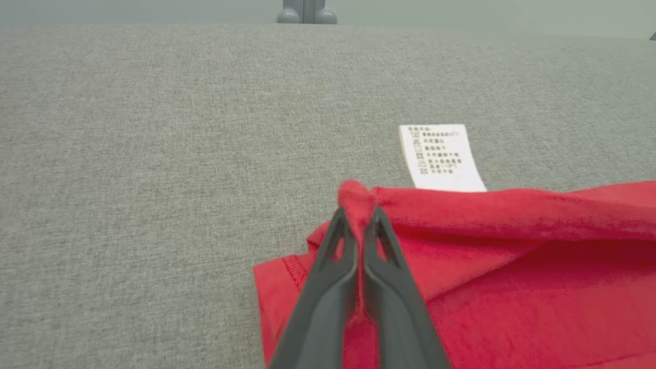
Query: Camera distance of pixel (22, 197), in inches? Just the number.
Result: 6.5
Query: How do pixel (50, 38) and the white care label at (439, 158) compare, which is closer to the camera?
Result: white care label at (439, 158)
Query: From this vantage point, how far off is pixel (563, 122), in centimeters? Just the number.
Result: 24.8
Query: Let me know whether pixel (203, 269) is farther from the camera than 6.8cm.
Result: Yep.
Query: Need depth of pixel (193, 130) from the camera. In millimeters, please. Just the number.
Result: 204
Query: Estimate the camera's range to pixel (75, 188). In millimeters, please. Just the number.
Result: 172
